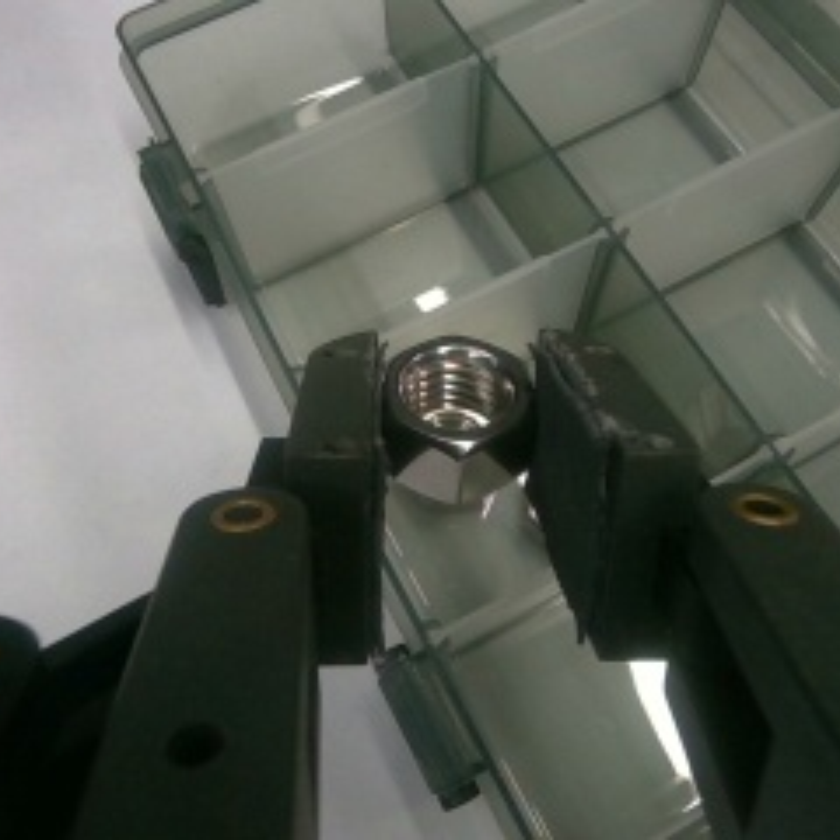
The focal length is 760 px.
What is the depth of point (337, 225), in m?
0.177
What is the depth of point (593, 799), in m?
0.139
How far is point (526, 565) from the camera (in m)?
0.156
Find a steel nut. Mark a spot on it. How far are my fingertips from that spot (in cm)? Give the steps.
Where the fingertips would meet: at (464, 478), depth ≈ 11.2 cm
Steel nut: at (460, 407), depth ≈ 9.8 cm
Ahead = object depth − fingertip depth = 9.8 − 11.2 = -1.4 cm
Right of the fingertips ≈ -0.2 cm
Down from the fingertips ≈ -1.0 cm
Total distance = √(ahead² + right² + down²) = √((-1.4)² + (-0.2)² + (-1.0)²) = 1.7 cm
